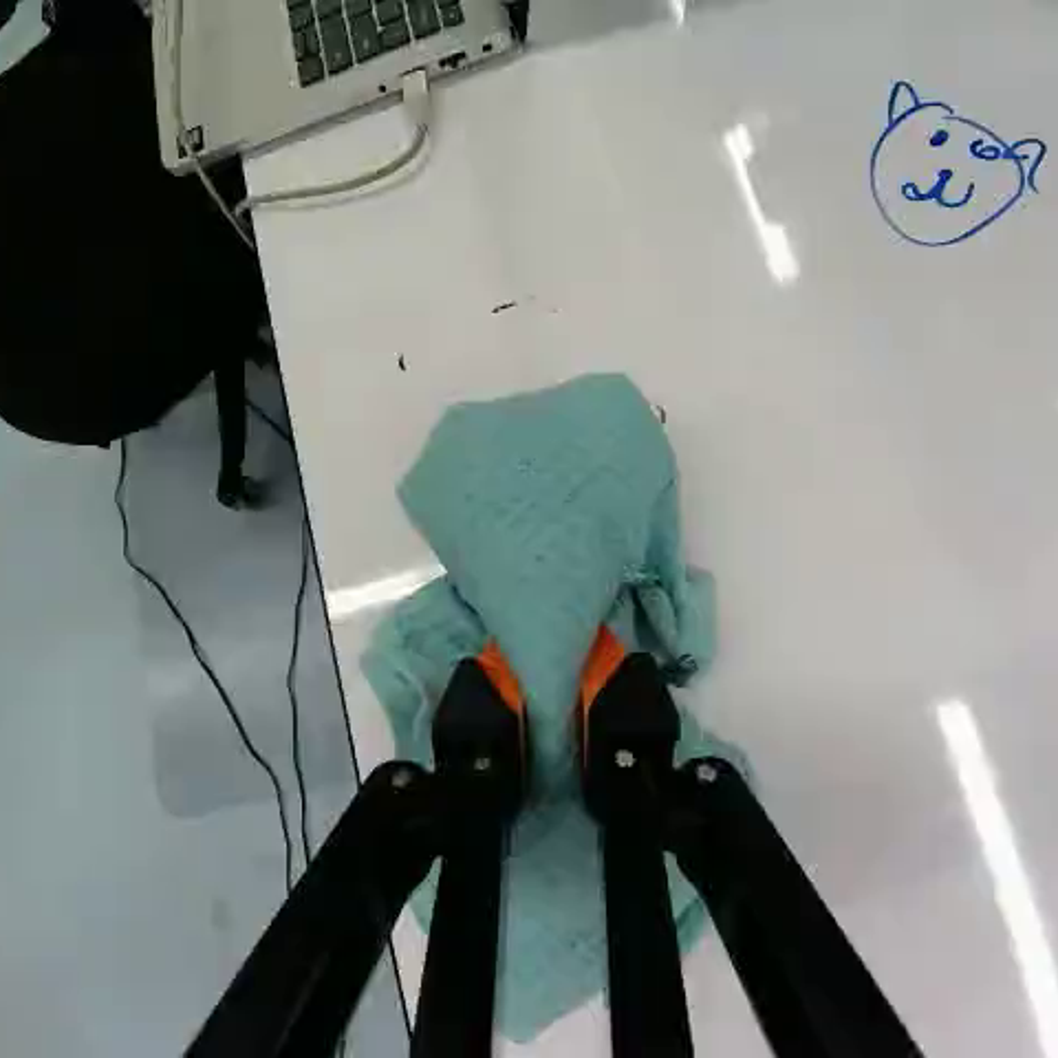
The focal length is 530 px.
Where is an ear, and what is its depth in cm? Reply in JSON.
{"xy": [904, 98], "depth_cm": 26.3}
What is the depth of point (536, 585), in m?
0.140
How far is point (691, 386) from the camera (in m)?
0.258
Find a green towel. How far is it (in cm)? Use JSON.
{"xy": [538, 494], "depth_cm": 15.0}
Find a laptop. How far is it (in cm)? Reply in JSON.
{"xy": [274, 67], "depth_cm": 30.8}
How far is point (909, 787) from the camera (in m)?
0.220
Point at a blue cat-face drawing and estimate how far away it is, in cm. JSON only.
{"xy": [944, 175], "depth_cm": 25.4}
